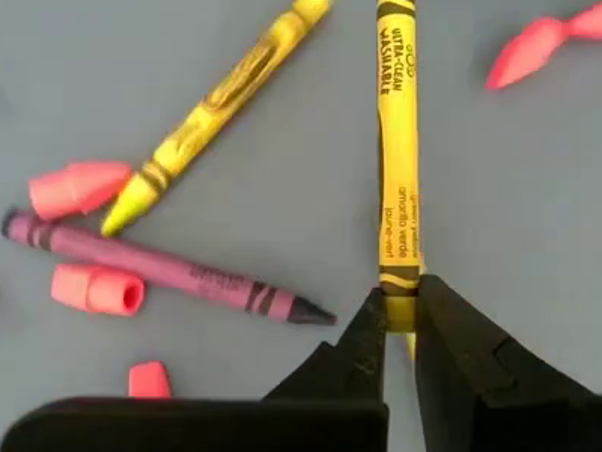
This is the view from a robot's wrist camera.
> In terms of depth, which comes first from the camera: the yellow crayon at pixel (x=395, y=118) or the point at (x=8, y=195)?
The yellow crayon at pixel (x=395, y=118)
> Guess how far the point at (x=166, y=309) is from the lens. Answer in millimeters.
Approx. 139 millimeters
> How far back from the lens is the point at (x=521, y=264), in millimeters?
Approx. 142 millimeters
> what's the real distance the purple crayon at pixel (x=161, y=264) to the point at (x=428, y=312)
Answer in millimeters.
Approx. 77 millimeters
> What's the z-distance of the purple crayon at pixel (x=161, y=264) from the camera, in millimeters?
Approx. 132 millimeters
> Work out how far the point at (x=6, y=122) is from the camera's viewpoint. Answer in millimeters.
Approx. 142 millimeters
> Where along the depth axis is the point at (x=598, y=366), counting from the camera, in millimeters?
Approx. 141 millimeters
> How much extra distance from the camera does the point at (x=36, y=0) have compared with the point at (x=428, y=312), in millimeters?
Approx. 62 millimeters
